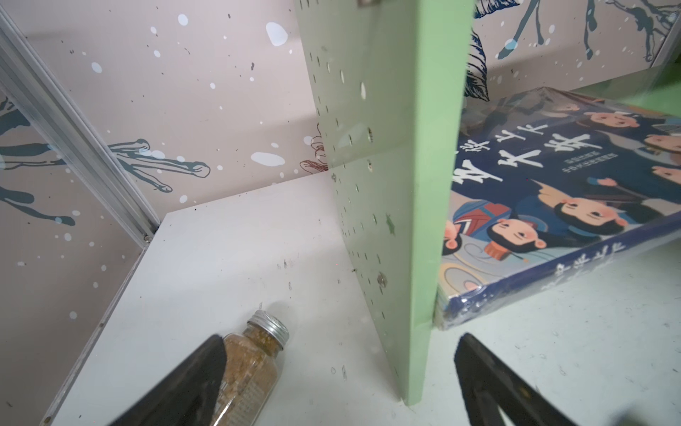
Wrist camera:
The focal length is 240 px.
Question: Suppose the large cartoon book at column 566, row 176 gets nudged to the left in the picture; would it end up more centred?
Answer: yes

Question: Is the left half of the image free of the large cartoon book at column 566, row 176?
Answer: yes

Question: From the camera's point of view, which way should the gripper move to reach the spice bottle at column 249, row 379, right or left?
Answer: left

